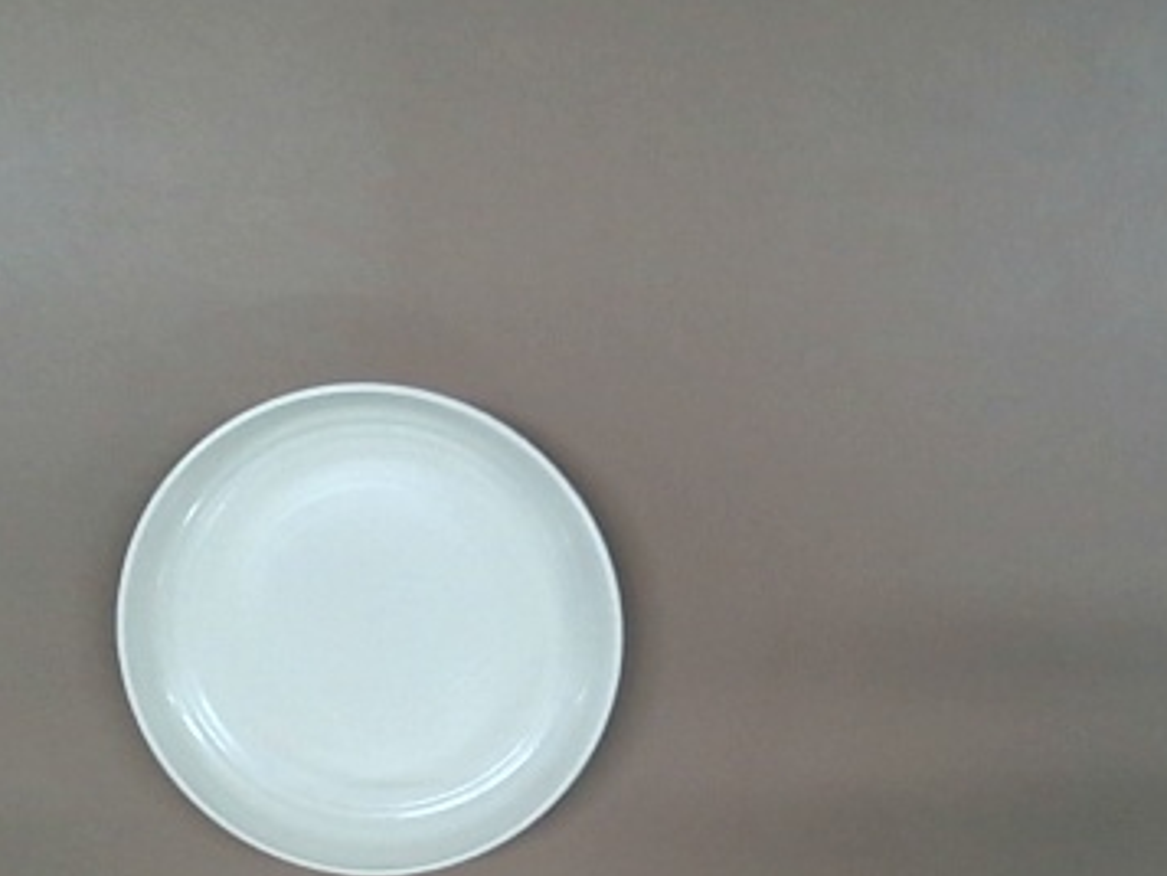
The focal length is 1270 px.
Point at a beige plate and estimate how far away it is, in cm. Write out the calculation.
Pixel: (374, 629)
Opposite edges: (191, 452), (547, 808)
Size in pixels = √((547 − 191)² + (808 − 452)²) = 503 px
Real size ≈ 19.9 cm
Depth = focal length × real size / size in pixels = 1270 × 19.9 / 503 = 50.2 cm
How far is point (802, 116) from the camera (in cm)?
47.8
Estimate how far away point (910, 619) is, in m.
0.52
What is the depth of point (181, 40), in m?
0.47
